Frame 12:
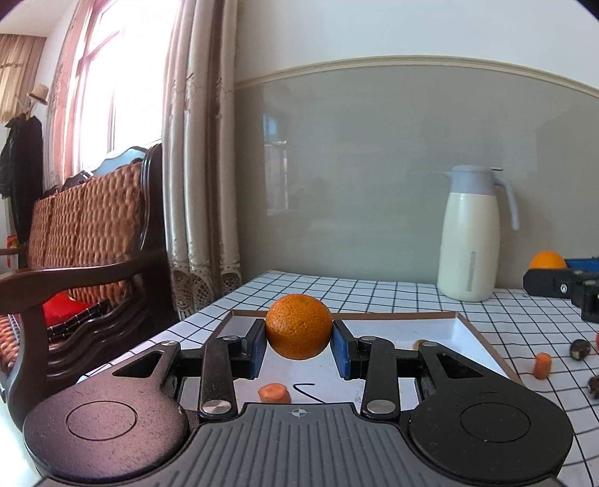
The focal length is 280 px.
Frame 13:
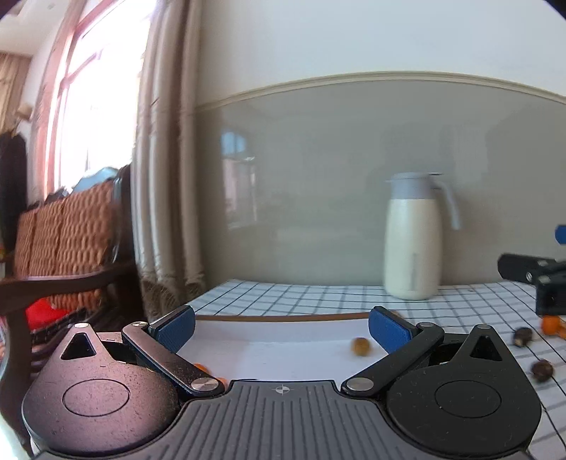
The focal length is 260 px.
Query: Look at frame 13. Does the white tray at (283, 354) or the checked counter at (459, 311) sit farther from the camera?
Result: The checked counter.
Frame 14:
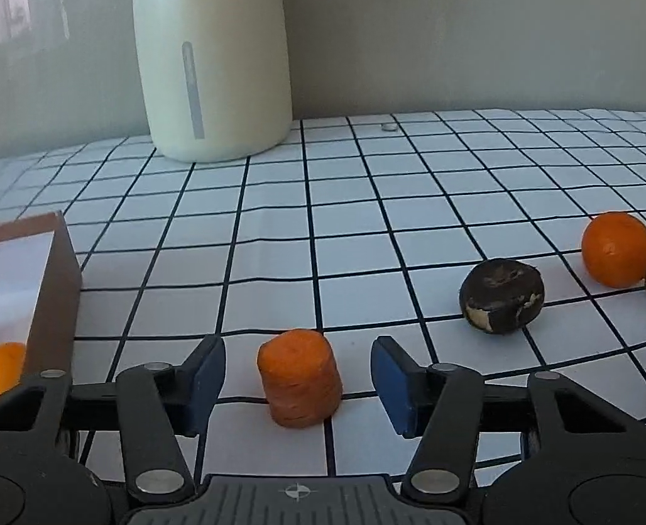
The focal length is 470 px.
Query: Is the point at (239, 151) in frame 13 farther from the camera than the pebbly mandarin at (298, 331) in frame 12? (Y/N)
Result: Y.
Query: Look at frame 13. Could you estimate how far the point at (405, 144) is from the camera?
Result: 0.579 m.
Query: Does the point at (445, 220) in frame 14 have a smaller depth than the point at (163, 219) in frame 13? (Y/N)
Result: Y.
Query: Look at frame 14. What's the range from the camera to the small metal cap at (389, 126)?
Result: 0.431 m.
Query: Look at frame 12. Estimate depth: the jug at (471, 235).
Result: 0.461 m.
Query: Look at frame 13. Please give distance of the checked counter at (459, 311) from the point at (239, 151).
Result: 0.687 m.
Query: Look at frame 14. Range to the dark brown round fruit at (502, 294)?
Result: 0.189 m.
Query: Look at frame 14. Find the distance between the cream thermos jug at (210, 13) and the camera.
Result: 0.312 m.
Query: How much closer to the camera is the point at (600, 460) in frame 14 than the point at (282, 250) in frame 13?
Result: 0.656 m.
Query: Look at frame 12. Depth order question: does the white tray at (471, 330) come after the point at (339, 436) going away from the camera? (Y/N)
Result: Y.
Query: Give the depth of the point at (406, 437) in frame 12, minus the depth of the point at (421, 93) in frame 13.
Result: -0.491 m.
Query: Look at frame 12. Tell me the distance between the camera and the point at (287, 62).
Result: 0.644 m.
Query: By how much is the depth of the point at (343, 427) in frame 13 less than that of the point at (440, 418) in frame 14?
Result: 0.036 m.
